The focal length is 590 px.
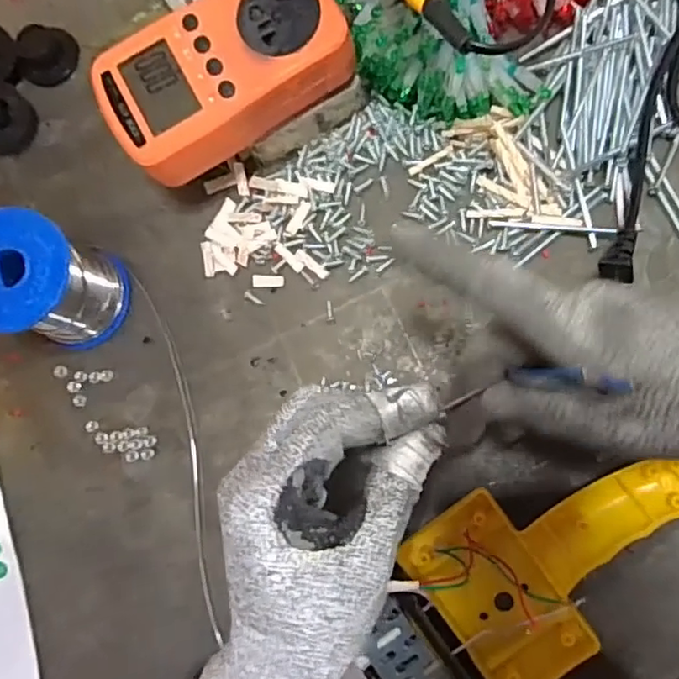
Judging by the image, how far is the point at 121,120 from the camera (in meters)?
0.32

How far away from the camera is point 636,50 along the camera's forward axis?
13.37 inches

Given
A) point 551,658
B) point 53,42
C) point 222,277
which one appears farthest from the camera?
point 53,42

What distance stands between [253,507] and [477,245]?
0.681 ft

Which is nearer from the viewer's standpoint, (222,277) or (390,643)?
(390,643)

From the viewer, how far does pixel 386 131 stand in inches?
14.26

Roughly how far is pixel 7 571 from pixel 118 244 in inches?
7.94

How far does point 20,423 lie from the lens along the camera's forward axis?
1.238 feet

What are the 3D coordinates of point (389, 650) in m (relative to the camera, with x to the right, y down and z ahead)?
(0.026, 0.163, 0.297)

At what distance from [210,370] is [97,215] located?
0.12 metres

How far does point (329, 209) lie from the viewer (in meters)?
0.36

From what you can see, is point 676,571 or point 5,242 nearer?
point 676,571

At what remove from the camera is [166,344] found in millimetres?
370

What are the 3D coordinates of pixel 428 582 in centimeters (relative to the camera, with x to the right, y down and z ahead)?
(5.0, 13.5, 31.6)

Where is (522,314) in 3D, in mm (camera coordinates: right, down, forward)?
(66, -9, 207)

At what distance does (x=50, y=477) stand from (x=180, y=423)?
8.4cm

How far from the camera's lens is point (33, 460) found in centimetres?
37.1

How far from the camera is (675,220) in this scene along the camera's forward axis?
0.33 metres

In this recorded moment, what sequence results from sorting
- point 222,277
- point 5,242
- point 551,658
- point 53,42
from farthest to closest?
point 53,42 > point 222,277 > point 5,242 > point 551,658

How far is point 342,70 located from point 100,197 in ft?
0.57

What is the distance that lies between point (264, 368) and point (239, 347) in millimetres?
19

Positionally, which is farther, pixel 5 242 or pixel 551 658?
pixel 5 242

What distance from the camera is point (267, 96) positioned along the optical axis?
31.7cm
